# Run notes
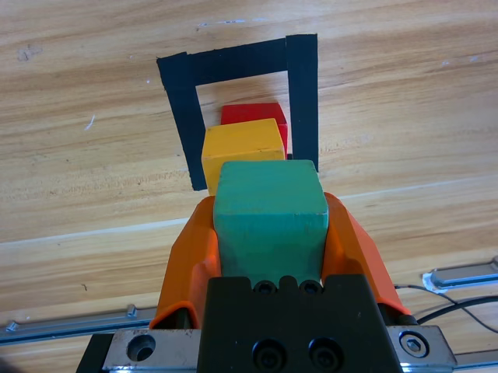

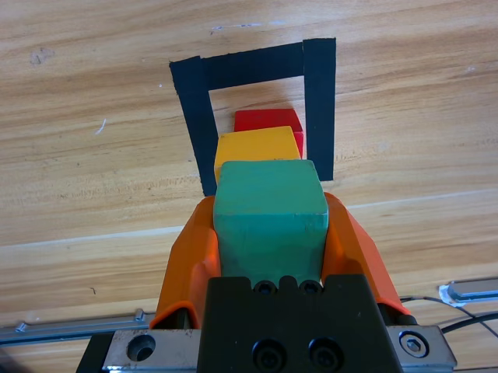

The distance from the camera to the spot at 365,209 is 0.255m.
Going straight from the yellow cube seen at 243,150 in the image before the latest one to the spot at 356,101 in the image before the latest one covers 0.113m.
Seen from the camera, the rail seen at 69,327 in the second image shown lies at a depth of 0.330m.
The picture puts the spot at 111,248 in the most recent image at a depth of 0.276m.
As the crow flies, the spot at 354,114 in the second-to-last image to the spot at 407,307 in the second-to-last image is 0.261m.
